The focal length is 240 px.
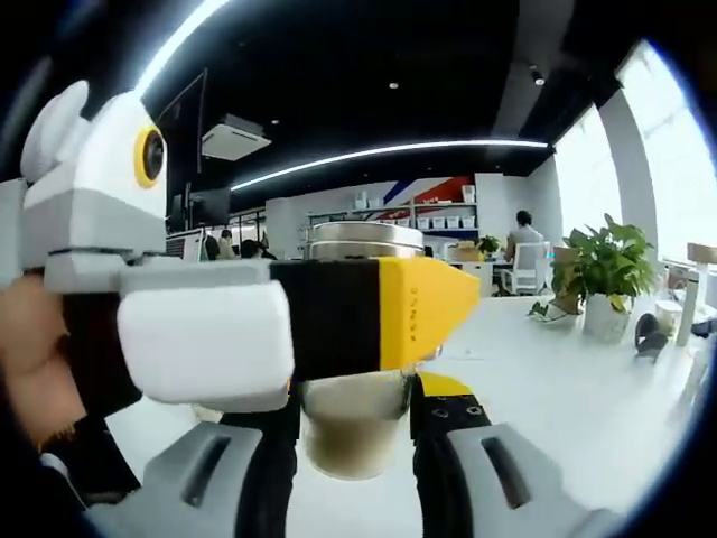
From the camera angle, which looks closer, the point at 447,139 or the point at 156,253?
the point at 156,253

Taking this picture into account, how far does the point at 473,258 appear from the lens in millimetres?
2683

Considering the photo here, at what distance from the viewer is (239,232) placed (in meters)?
5.603

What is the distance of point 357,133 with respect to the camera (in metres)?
3.375

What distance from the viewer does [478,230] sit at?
14.291 feet

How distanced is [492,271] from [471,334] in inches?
88.85

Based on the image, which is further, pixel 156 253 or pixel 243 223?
pixel 243 223

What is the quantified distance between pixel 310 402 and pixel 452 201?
524.0 centimetres

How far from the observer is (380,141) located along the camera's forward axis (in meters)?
3.707

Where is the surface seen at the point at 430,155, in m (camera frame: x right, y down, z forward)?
(1.592, -2.376, 4.404)

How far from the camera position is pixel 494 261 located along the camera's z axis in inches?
99.59

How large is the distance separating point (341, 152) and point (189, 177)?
405.1 centimetres

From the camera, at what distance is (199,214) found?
65.77 inches

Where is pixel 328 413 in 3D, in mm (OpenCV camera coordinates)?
(-11, 59, 83)

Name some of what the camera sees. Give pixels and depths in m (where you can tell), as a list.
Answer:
- potted plant (605, 276)
- long white table (560, 377)
- seasoning bottle (353, 435): 0.081 m
- flat metal lid (365, 237): 0.080 m
- person (524, 237): 2.164 m

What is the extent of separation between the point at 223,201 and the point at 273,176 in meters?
3.409

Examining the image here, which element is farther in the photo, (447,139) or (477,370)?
(447,139)

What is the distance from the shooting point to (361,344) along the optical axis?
0.162 feet
